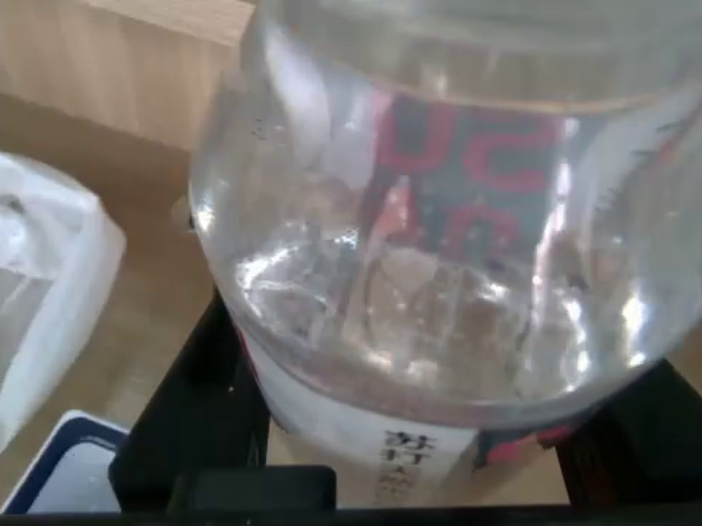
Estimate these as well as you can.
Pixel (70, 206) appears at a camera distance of 15 inches.
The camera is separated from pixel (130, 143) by 21 inches.
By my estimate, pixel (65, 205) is 15 inches from the camera.
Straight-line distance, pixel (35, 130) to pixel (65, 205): 8 inches.
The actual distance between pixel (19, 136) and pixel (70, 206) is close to 8 inches.
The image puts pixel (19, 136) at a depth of 20 inches.
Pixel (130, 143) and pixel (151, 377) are 11 inches apart.
